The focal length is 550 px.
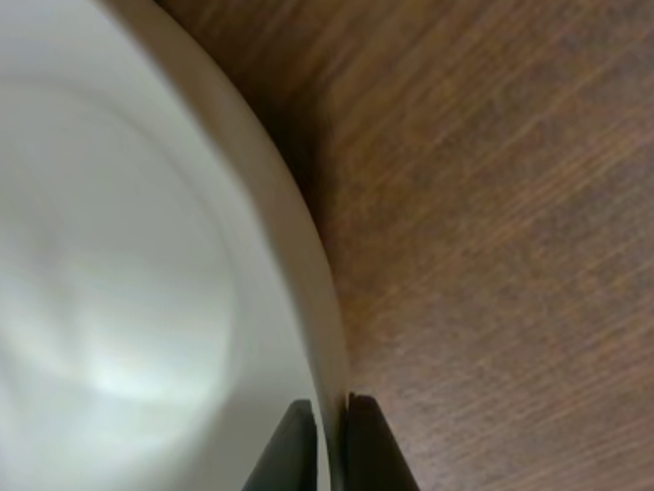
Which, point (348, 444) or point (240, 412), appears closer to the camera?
point (348, 444)

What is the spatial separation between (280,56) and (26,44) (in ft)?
0.176

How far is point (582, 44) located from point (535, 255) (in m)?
0.041

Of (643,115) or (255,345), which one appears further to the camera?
(255,345)

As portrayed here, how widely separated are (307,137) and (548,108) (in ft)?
0.159

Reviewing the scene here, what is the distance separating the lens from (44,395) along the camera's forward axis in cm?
16.0

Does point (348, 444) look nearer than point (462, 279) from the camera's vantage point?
Yes

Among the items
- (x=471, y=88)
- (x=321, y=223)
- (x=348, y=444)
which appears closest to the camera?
(x=348, y=444)

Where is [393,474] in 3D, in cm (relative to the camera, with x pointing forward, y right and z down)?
(6.8, 0.8, 2.8)

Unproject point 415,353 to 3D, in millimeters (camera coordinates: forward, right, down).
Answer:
(130, 21, 25)

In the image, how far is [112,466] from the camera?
0.157 metres

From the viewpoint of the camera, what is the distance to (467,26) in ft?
0.325

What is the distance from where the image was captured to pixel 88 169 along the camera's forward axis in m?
0.125

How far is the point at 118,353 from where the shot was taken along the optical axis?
0.478 feet

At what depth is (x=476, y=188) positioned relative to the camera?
0.110 m

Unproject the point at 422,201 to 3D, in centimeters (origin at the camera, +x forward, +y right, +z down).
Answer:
(11.5, 2.0, -0.9)

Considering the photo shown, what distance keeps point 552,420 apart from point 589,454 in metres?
0.011

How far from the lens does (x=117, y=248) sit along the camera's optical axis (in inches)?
5.20

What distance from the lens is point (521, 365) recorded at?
0.122 meters

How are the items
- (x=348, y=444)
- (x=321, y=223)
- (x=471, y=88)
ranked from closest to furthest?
(x=348, y=444) → (x=471, y=88) → (x=321, y=223)

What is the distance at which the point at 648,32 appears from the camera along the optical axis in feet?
0.296
